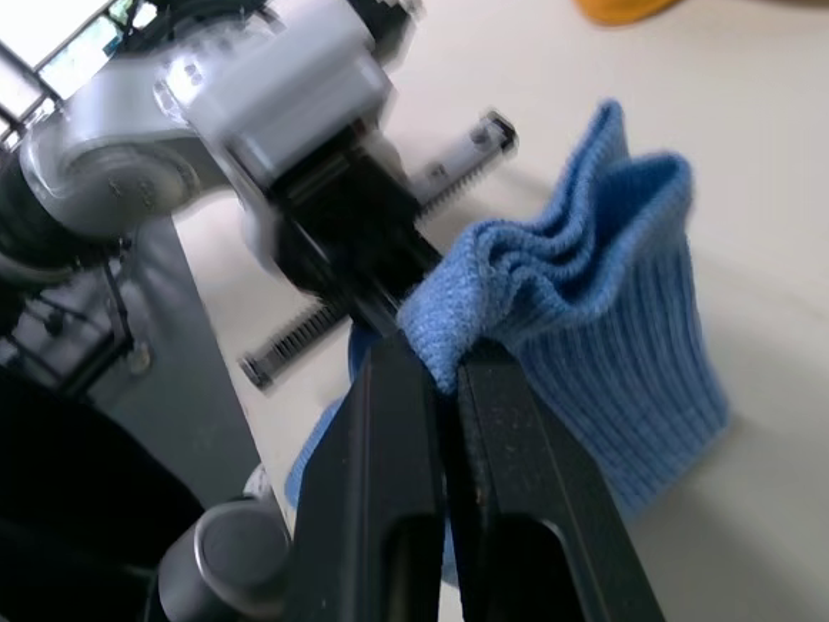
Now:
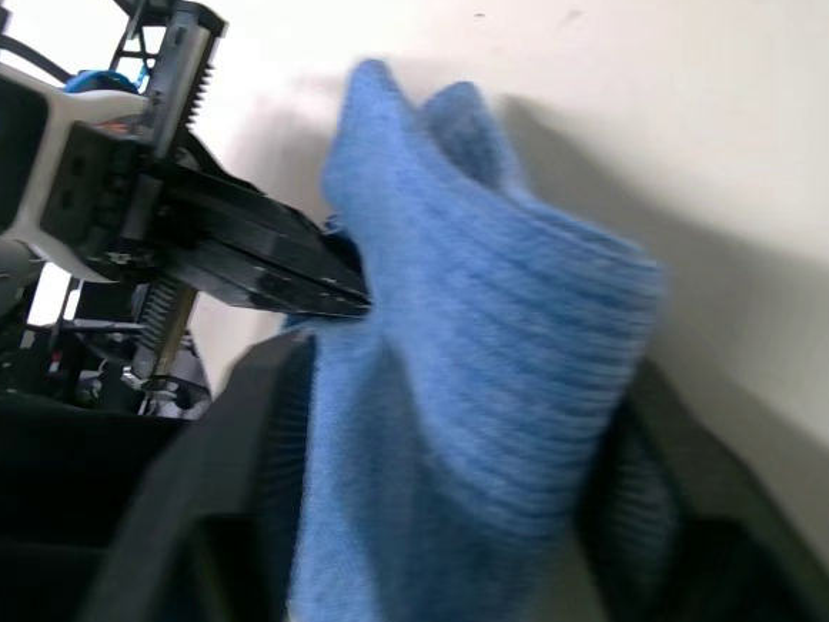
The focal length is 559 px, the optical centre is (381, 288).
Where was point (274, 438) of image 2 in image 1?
on the gripper
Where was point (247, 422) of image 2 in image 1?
on the gripper
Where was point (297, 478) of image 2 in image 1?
on the gripper
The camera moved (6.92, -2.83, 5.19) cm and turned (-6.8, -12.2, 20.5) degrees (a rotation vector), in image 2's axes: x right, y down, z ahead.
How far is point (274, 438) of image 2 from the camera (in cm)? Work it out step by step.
In image 1: it moves with the camera, so can't triangulate
Depth: about 6.7 cm
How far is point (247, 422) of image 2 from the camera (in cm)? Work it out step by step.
In image 1: it moves with the camera, so can't triangulate
Depth: about 6.7 cm
